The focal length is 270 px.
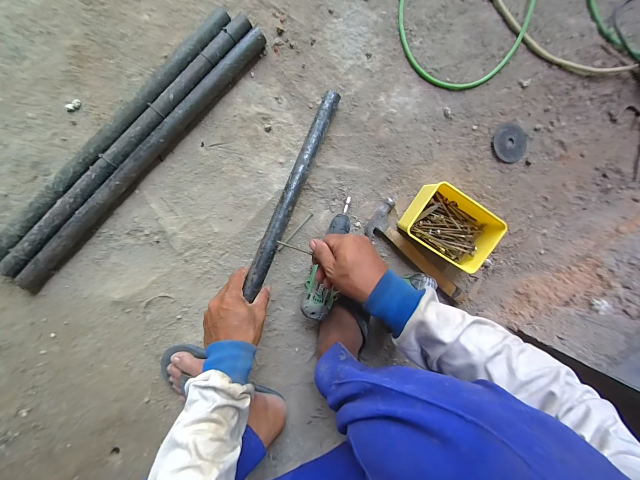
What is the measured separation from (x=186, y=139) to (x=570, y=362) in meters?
0.733

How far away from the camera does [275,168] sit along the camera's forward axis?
1.718ft

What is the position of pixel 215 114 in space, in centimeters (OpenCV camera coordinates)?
(-19.3, -23.2, 50.4)

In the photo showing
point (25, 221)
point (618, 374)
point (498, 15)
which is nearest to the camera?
point (618, 374)

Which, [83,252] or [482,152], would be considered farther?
[482,152]

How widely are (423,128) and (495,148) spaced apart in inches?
6.04

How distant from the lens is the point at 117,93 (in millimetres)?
484

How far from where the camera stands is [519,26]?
0.518m

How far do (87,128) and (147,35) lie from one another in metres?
0.194

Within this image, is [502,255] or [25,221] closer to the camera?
[25,221]

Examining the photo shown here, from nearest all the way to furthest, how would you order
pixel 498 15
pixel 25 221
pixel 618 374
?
pixel 618 374 < pixel 25 221 < pixel 498 15

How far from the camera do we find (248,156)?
0.518 m

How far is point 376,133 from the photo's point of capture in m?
0.530

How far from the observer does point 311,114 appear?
517 millimetres

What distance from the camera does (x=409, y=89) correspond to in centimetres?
52.2

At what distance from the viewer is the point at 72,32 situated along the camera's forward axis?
1.530ft

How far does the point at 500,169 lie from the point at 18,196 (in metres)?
0.887

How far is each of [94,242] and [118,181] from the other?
0.418 feet

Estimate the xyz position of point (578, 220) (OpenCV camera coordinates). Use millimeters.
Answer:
(533, -40, 563)

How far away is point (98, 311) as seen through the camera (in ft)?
1.653

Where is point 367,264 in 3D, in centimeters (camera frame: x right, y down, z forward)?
(6.1, 3.2, 34.8)

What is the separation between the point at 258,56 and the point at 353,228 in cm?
36.1

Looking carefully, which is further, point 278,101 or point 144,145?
point 278,101
